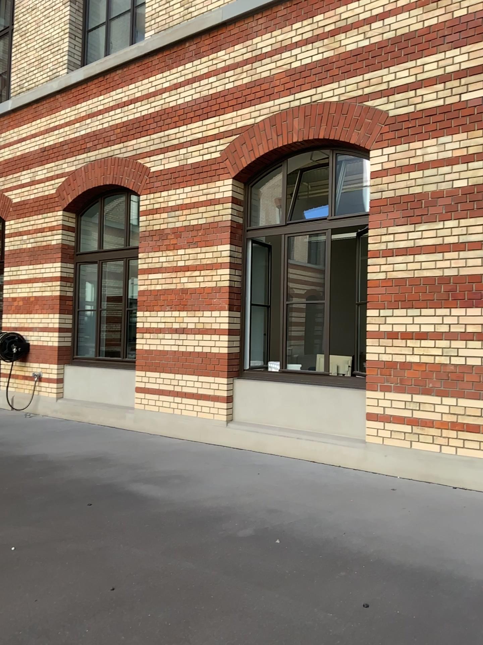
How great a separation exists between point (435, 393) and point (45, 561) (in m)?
3.43

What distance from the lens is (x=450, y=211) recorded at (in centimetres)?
476

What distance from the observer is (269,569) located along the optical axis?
3.08 m

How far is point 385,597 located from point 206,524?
4.57ft

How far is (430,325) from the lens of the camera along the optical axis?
4887 millimetres

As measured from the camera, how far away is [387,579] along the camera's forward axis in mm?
2963

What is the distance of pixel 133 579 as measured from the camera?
2947 millimetres

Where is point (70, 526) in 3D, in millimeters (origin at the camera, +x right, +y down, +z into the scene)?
(-1179, 1408, 3676)

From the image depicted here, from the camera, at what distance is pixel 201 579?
9.68 feet

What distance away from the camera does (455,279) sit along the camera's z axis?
4.68 metres

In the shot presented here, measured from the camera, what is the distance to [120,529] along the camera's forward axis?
364 cm

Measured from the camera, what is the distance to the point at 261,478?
484 centimetres

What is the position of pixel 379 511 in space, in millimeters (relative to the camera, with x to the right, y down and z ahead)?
(1023, 1419, 3998)

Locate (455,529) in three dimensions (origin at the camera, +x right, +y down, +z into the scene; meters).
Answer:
(1.45, 1.42, 3.65)
